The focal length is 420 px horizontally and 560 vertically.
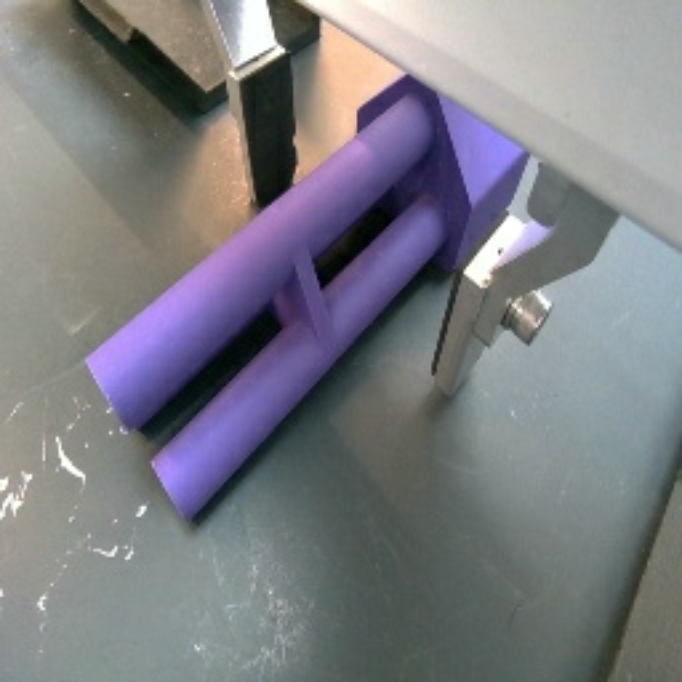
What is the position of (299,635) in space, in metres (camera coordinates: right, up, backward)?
(-0.008, -0.055, -0.103)

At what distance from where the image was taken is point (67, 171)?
16.9 cm

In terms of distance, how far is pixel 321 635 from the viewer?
104mm

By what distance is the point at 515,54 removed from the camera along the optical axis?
6.3cm

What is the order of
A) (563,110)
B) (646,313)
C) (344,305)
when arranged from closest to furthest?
(563,110)
(344,305)
(646,313)

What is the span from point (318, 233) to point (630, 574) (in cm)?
11.2

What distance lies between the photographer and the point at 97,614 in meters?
0.103

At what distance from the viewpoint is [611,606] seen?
0.364 feet

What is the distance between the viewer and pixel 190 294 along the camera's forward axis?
0.097 m

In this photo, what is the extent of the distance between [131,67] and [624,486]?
243 millimetres

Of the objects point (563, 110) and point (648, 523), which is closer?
point (563, 110)

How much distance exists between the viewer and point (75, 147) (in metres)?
0.175

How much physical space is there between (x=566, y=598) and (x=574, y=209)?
0.257 feet

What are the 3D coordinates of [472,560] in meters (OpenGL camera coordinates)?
(0.038, -0.045, -0.114)

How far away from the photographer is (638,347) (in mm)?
148

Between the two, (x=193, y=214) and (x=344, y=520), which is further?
(x=193, y=214)

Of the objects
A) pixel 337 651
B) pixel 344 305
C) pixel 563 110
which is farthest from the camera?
pixel 344 305

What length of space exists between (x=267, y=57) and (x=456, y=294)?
0.097 meters

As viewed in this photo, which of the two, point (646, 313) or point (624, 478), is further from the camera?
point (646, 313)

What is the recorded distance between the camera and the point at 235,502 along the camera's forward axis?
11.7 centimetres

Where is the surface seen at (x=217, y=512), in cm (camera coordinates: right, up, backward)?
(-3.2, -3.6, -11.5)

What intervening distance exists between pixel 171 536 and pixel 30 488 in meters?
0.042

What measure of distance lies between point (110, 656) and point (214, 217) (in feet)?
0.372
